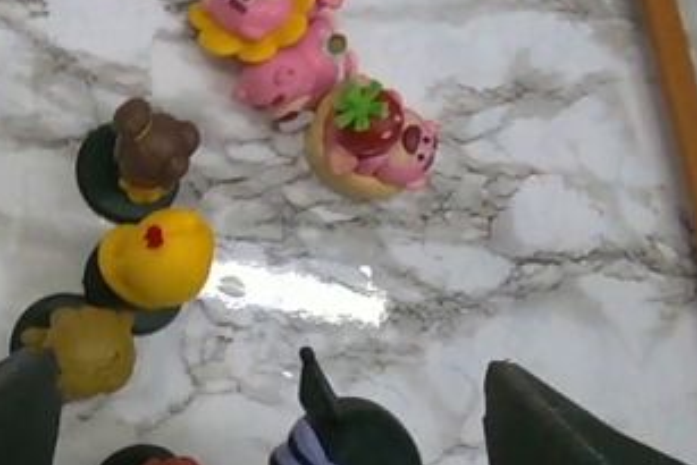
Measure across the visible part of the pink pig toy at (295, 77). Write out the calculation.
Real span ~ 5.3 cm
Edges: (253, 108), (345, 42)
Span in the image = sqrt((345 - 253)**2 + (108 - 42)**2) = 113 px
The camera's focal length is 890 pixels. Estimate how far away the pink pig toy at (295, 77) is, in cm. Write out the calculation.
Depth = focal length * real span / span in the image = 890 * 5.3 / 113 = 41.7 cm
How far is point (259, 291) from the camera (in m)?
0.423
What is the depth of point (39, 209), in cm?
38.2
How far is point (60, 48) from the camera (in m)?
0.388
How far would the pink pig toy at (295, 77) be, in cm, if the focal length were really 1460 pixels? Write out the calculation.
Depth = focal length * real span / span in the image = 1460 * 5.3 / 113 = 68.5 cm
